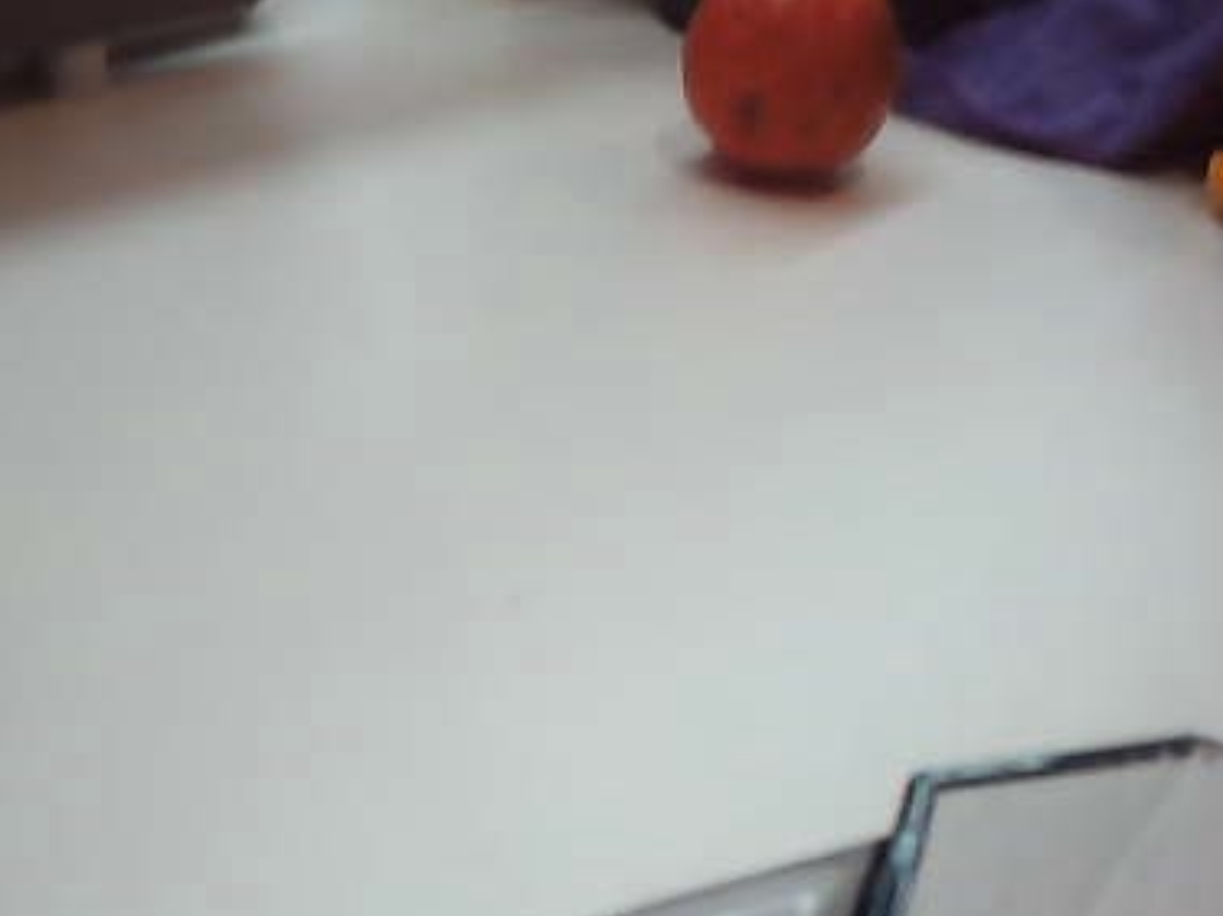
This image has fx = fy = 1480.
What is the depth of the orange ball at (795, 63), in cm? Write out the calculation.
Physical size ≈ 7.6 cm
Endpoints: (681, 63), (900, 63)
Size in the image = 900 - 681 = 219 px
Depth = focal length * physical size / size in the image = 1480 * 7.6 / 219 = 51.4 cm
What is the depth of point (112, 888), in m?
0.256
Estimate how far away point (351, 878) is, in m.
0.261
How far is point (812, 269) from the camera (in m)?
0.489
